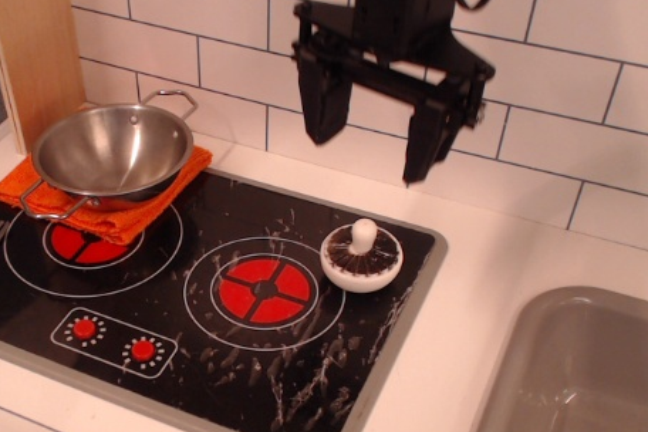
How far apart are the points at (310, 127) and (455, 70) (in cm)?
9.0
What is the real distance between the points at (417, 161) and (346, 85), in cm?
6.1
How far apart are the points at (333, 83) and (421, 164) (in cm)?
6.1
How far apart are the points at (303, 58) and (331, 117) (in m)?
0.039
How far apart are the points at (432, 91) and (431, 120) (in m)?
0.015
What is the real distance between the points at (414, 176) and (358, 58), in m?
0.063
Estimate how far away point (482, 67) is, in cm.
37.6
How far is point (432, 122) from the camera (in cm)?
39.1
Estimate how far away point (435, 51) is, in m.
0.385
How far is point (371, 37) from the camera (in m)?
0.387
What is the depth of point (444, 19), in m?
0.400
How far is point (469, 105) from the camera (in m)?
0.387
